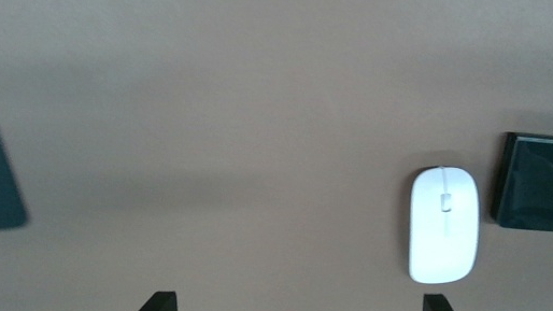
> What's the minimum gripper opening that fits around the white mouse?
~5.9 centimetres
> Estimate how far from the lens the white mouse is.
~35.5 centimetres
